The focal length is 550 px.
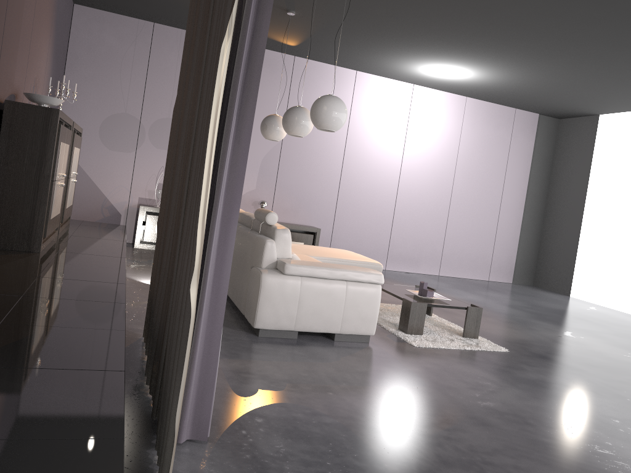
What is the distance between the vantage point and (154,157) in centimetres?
747

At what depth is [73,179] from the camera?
18.7ft

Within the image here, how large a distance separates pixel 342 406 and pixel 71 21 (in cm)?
637

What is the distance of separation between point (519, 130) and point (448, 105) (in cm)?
147

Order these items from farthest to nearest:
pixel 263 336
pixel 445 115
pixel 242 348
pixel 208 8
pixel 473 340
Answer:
pixel 445 115, pixel 473 340, pixel 263 336, pixel 242 348, pixel 208 8

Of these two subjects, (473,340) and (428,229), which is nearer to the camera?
(473,340)

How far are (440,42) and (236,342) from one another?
14.6 ft

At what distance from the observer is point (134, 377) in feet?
8.89

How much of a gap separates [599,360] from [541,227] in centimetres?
546

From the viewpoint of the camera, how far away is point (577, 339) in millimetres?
5416

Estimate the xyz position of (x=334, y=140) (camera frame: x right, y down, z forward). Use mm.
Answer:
(296, -1058, 8311)

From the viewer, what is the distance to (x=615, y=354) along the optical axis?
16.3 ft

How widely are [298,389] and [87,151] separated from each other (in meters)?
5.48

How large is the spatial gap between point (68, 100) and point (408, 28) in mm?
4396

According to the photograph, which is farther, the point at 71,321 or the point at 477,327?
the point at 477,327

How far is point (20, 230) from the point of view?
4.00m

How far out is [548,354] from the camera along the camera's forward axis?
4.56 m

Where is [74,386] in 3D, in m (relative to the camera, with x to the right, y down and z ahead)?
(-0.78, 0.57, 1.77)

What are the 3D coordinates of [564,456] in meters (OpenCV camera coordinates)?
(1.16, 1.15, 2.53)

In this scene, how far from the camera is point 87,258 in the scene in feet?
13.5

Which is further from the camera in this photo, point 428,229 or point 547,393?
point 428,229

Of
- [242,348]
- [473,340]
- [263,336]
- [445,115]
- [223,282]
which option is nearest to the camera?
[223,282]

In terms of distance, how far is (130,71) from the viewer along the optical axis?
7.29 meters
